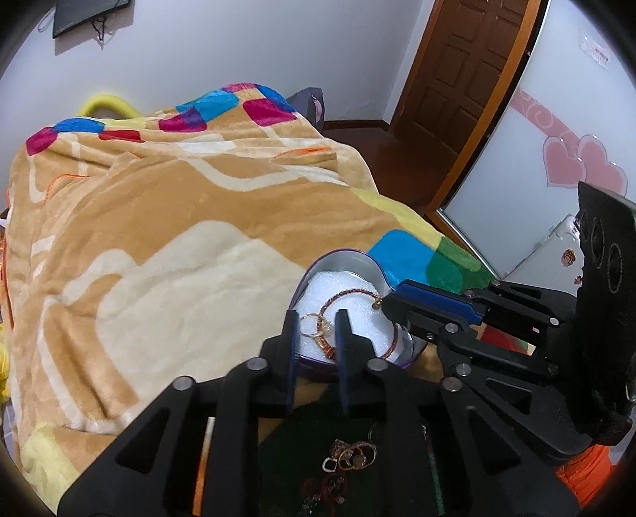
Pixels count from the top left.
Could you estimate how far the spot at [211, 255] is from the camera? -> It's about 199 mm away.
The spot at [427, 279] is how far from the camera? -> The spot at [427, 279] sits about 223 mm away.
Which is closer to the camera if you compare the spot at [369, 341] and the spot at [251, 338]? -> The spot at [369, 341] is the nearer one.
Which is closer to the camera if you compare the spot at [421, 67] and the spot at [193, 365]? -> The nearer one is the spot at [193, 365].
How far away does the spot at [319, 327] sit from the point where this was shot? -> Roughly 157 mm from the viewpoint.
